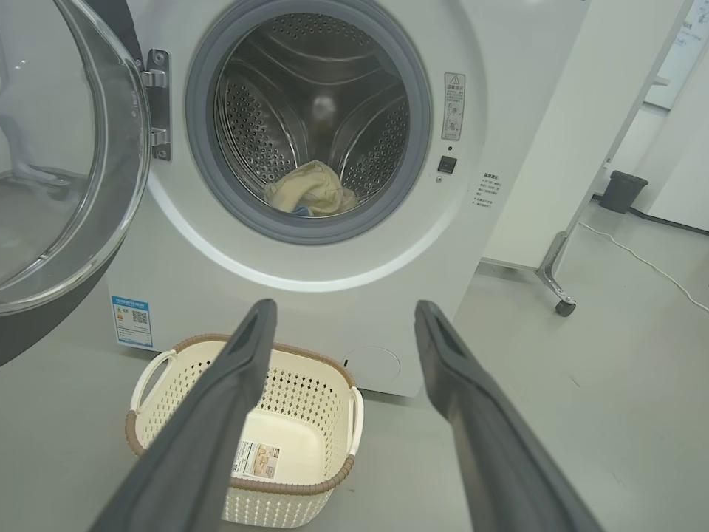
Prompt: What depth does the camera see the point at (52, 452) at? Reply in plain English.
Response: Its depth is about 497 millimeters.

Prompt: Depth reading at the point at (639, 160)? Reply in plain English.
Response: Depth: 3596 millimeters.

Prompt: From where this photo was taken, how far away is the point at (83, 444)? Reply in plain English.
Response: Around 519 millimeters.

Prompt: Tell me the distance between the camera and the point at (595, 216). Reply in plain English.
Response: It's about 3089 millimeters away.

